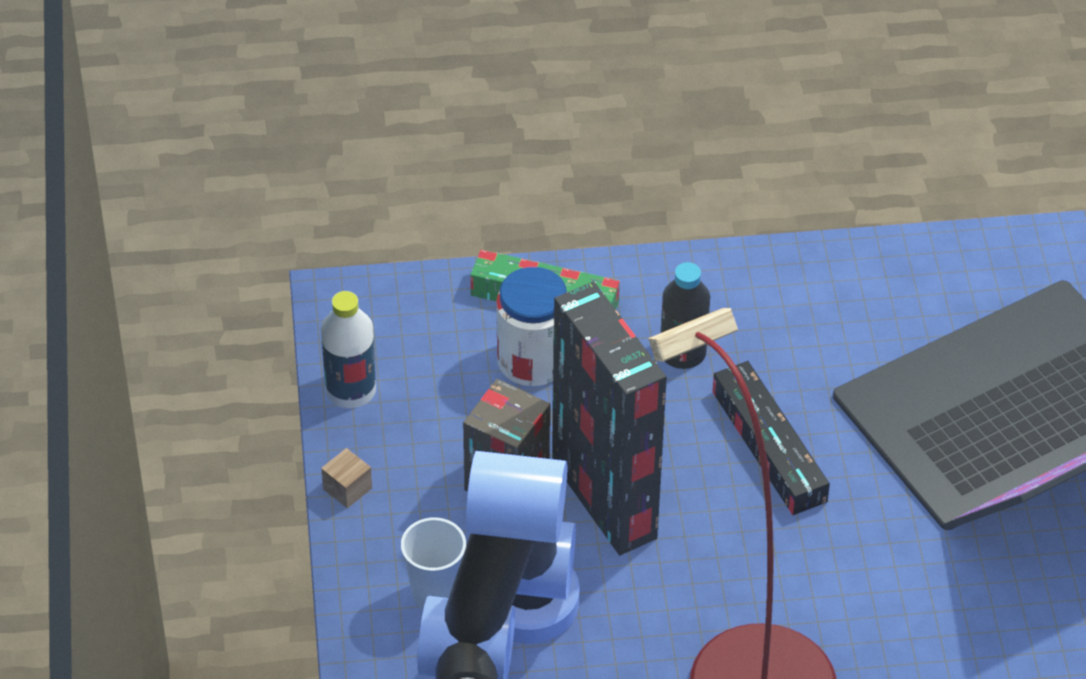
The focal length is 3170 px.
<question>Which of the two, the point at (497,248) or the jar @ (527,325), is further from the camera? Format: JSON</question>
<answer>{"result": "point at (497,248)"}</answer>
<question>how much further is the point at (226,193) than the box @ (779,438) from the cam
I need it in meters. Roughly is fine. Format: JSON</question>
<answer>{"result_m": 1.4}</answer>
<question>What's the depth to the block @ (346,478), in meters? Roughly is fine. Format: JSON</question>
<answer>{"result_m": 3.6}</answer>
<question>What is the depth value of the cup @ (432,557), in meters? Roughly is fine. Format: JSON</question>
<answer>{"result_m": 3.6}</answer>
